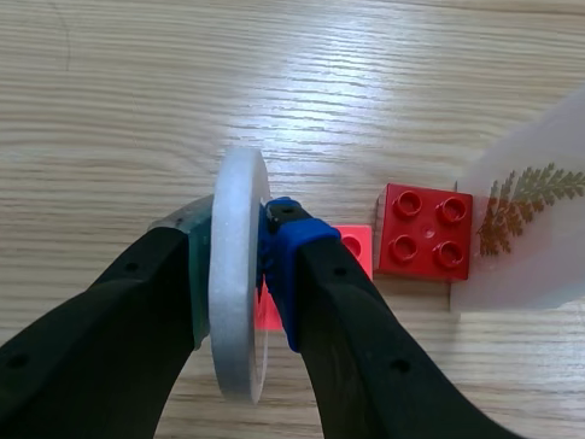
Q1. what depth is the red brick located at column 425, row 233 at
A1. roughly 0.173 m

Q2. what depth is the surface at column 421, row 205 at
A2. roughly 0.172 m

Q3. what depth is the white disc located at column 235, row 188 at
A3. roughly 0.100 m

Q4. what depth is the fern sprig located at column 533, row 198 at
A4. roughly 0.130 m

